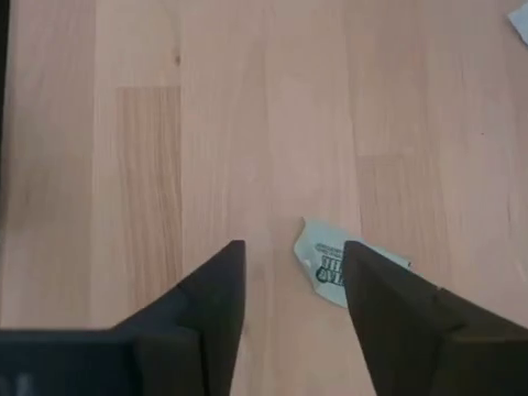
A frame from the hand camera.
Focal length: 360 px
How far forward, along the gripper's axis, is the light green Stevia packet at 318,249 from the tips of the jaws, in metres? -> 0.067 metres
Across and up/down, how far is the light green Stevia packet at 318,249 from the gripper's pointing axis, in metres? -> right 0.020 metres, down 0.033 metres
